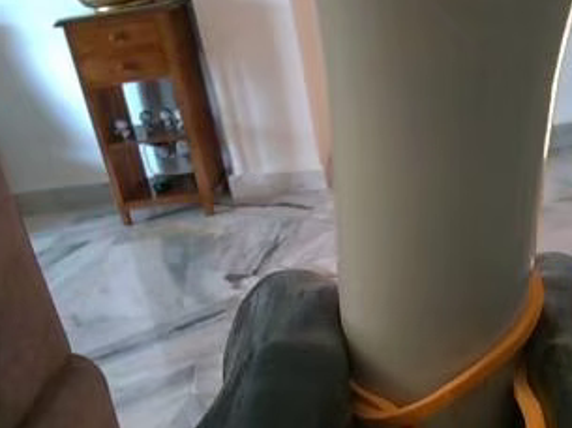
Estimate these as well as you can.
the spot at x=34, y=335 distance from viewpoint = 33.8 inches.
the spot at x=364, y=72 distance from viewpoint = 2.5 inches.
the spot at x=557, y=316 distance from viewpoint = 3.0 inches.
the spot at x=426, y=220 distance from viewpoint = 2.6 inches.
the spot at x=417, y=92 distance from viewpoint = 2.5 inches.
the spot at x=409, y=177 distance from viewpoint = 2.6 inches.
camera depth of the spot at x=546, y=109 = 2.6 inches.
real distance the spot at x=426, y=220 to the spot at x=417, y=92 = 0.5 inches.
